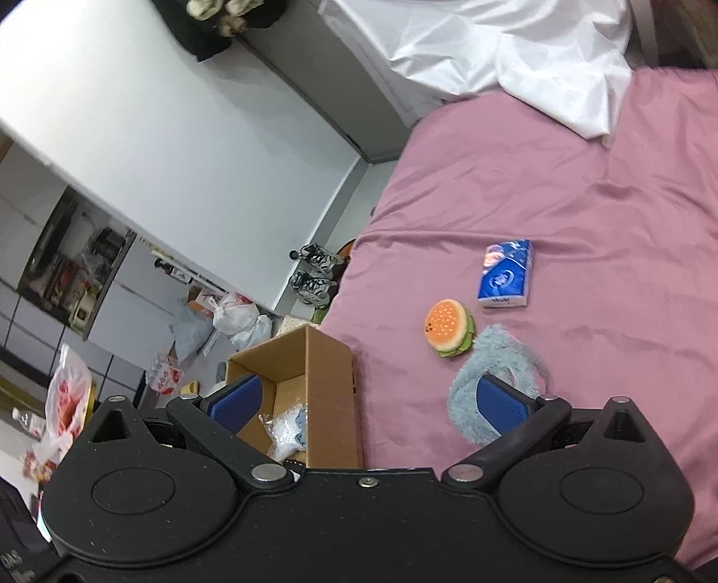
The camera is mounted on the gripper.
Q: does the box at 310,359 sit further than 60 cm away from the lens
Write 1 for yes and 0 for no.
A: 0
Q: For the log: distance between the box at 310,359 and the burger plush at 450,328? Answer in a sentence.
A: The straight-line distance between the box at 310,359 and the burger plush at 450,328 is 14.6 cm.
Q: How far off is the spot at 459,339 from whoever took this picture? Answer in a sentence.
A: From the viewpoint of this photo, the spot at 459,339 is 31.4 cm away.
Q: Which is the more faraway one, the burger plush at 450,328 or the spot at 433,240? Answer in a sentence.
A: Between the burger plush at 450,328 and the spot at 433,240, the more distant from the lens is the spot at 433,240.
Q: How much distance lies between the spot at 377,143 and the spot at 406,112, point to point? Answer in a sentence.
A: The direct distance between the spot at 377,143 and the spot at 406,112 works out to 79.6 cm.
